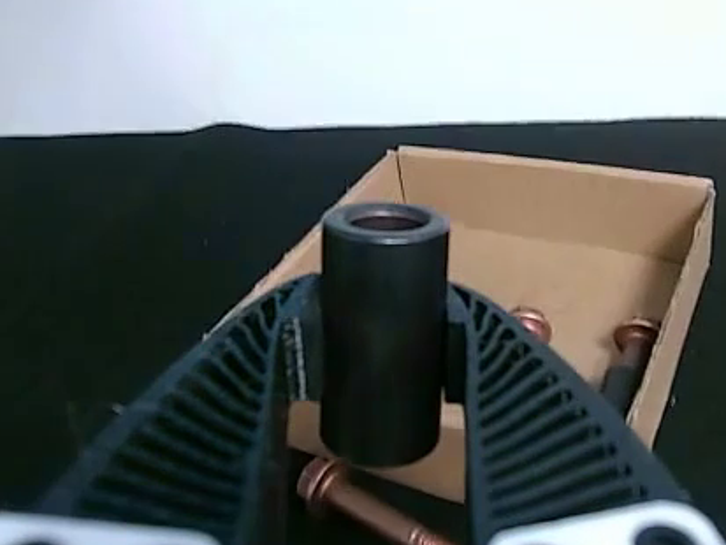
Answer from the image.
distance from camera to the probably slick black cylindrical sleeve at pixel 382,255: 5 in
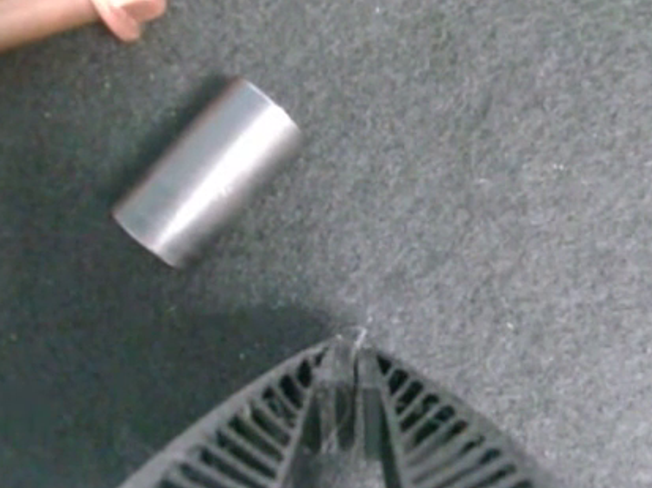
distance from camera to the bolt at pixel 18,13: 5 in
